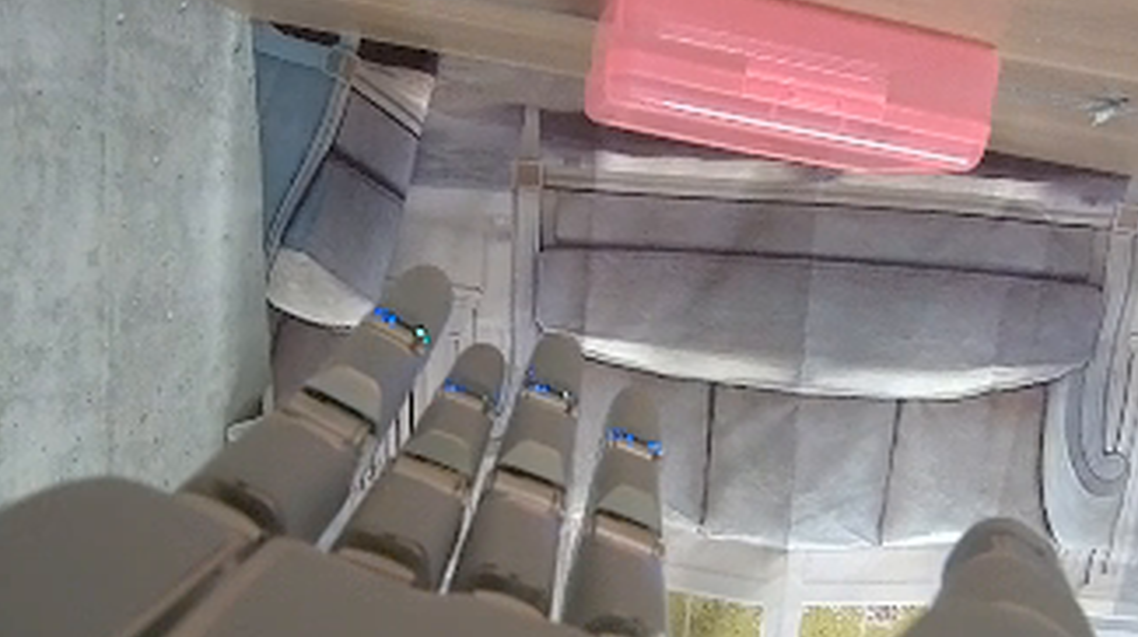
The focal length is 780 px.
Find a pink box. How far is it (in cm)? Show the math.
Location: (786, 68)
Opposite edges: (597, 41), (988, 119)
Apparent size = sqrt((988 - 597)^2 + (119 - 41)^2) = 399 px
Physical size ≈ 20.4 cm
Depth = focal length * physical size / apparent size = 780 * 20.4 / 399 = 39.9 cm
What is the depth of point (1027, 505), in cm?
84.9
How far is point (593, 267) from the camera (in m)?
0.783
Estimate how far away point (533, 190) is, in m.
0.757
